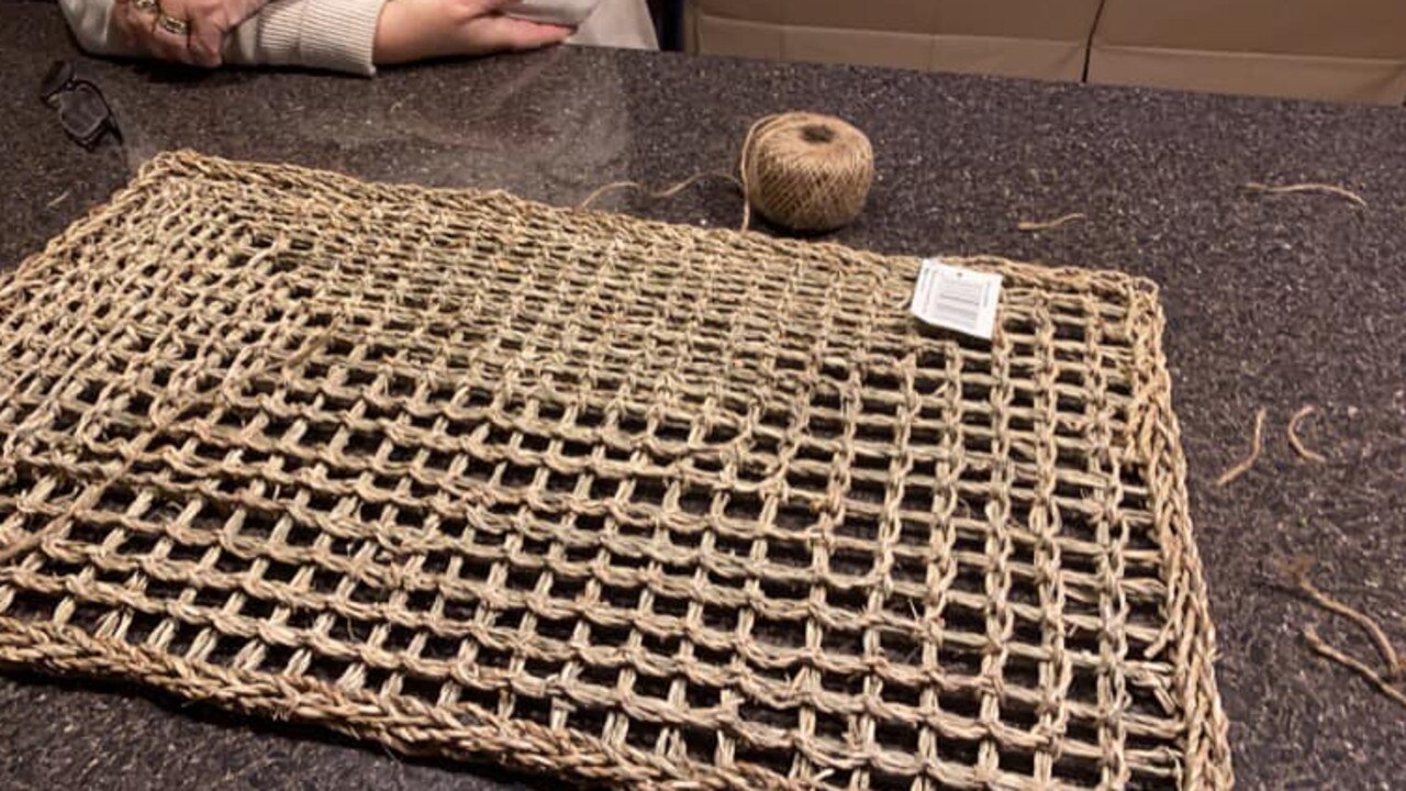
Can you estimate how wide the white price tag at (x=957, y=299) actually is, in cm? 5.0
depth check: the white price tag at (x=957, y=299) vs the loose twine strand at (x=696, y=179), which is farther loose twine strand
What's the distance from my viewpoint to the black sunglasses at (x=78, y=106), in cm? 112.0
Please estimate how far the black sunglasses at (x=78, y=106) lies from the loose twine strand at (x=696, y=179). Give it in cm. 48.5
